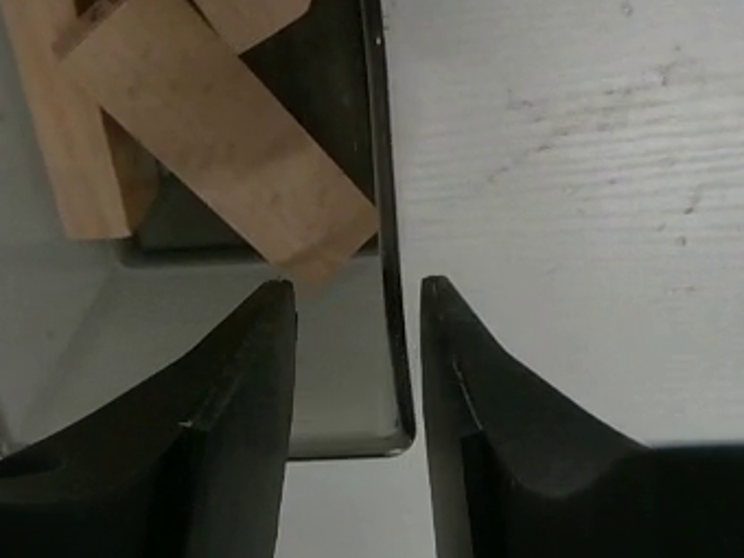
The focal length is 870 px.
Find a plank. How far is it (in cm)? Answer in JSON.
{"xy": [143, 51], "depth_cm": 16.1}
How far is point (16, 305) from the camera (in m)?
0.223
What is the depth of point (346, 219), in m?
0.187
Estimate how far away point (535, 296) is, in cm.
22.0
